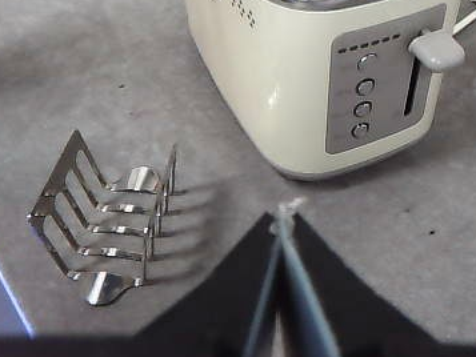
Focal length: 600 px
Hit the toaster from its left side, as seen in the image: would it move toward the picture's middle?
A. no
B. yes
A
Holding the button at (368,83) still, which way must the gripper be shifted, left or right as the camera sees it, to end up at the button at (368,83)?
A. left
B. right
B
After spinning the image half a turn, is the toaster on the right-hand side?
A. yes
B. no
B
